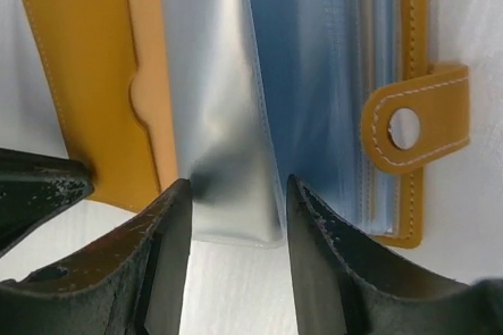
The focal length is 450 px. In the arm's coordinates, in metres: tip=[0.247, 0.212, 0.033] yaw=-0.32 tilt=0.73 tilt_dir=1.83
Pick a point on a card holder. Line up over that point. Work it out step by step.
Card holder: at (95, 38)
Where the gripper would land: (239, 187)
Offset right in the picture ≈ -0.072 m
Offset up in the picture ≈ 0.046 m
Picture right, in the arm's axes = (cos(yaw), sin(yaw)) = (cos(-0.32), sin(-0.32)) = (0.949, -0.315)
Picture up, in the arm's axes = (-sin(yaw), cos(yaw)) = (0.315, 0.949)
Move = offset right × picture right + offset up × picture up = -0.072 × (0.949, -0.315) + 0.046 × (0.315, 0.949) = (-0.054, 0.066) m
Goal = tip + move = (0.247, 0.212) + (-0.054, 0.066) = (0.193, 0.278) m
Distance to move = √((-0.054)² + 0.066²) = 0.085 m
Lined up to begin with (within 0.02 m)? 0.085 ≥ 0.02, so no
